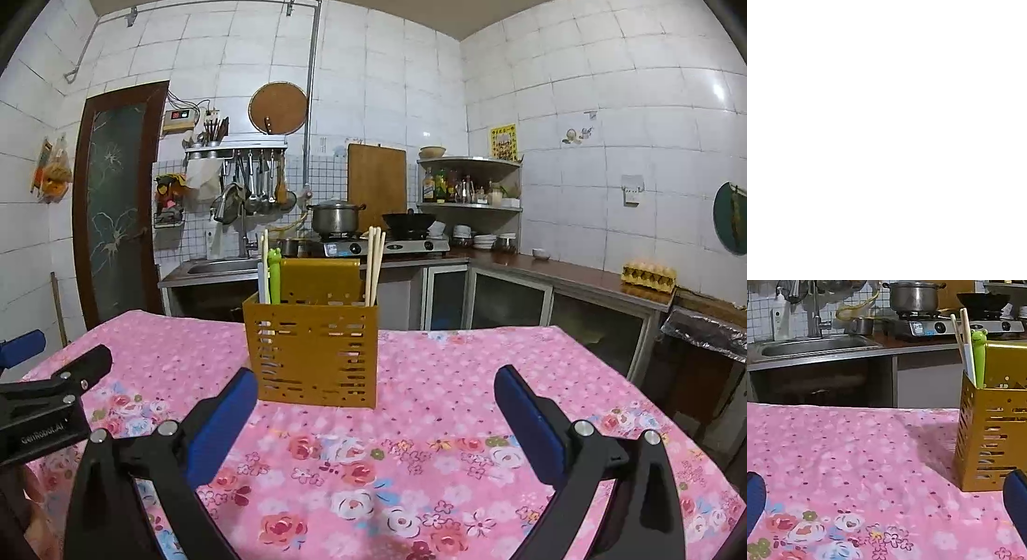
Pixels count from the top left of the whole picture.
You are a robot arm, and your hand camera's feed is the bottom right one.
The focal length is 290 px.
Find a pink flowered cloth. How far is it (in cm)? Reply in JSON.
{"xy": [836, 470], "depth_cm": 36.5}
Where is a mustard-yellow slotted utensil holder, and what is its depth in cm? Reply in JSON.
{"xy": [1021, 435], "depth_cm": 29.1}
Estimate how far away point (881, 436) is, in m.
0.45
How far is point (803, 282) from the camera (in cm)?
128.2
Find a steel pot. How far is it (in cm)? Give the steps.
Pixel: (914, 294)
Edges: (889, 298), (937, 296)
Apparent size = √((937 − 889)² + (298 − 296)²) = 48 px
Physical size ≈ 23.6 cm
Depth = focal length × physical size ÷ apparent size = 290 × 23.6 ÷ 48 = 142.6 cm
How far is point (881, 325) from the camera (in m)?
1.53
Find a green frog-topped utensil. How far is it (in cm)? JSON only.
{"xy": [979, 357], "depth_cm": 33.1}
